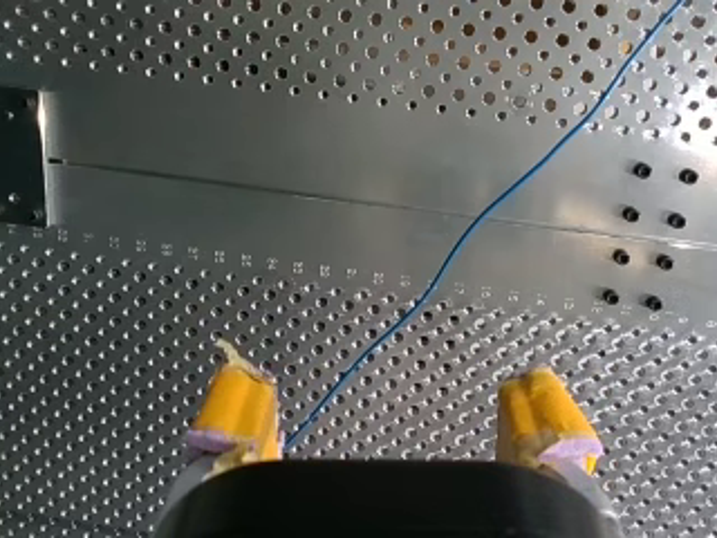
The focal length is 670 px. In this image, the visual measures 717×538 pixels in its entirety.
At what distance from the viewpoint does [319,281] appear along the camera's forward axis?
50.2 centimetres

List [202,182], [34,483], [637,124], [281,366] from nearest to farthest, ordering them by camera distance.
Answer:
[637,124]
[202,182]
[281,366]
[34,483]

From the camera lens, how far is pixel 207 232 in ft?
1.647

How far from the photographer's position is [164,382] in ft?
1.789

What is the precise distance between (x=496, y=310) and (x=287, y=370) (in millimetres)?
169

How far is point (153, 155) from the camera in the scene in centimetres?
48.9

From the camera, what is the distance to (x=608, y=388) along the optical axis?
501 millimetres

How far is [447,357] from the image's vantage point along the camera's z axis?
50.7 cm

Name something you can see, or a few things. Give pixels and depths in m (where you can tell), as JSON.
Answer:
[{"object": "table", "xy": [238, 225], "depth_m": 0.497}, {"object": "blue cable", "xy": [478, 218]}]

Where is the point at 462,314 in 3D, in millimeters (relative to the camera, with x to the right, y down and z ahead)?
(77, 34, 495)

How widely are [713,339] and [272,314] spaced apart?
323mm

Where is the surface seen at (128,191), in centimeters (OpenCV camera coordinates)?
(-16.7, -5.6, 50.0)

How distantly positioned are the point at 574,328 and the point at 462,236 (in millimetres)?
116

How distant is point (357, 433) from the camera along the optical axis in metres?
0.537

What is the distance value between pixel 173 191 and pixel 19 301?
0.161 m

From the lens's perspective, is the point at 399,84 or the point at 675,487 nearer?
the point at 399,84

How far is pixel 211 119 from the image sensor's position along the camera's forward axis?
47.6cm

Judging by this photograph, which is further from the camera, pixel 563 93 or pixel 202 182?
pixel 202 182
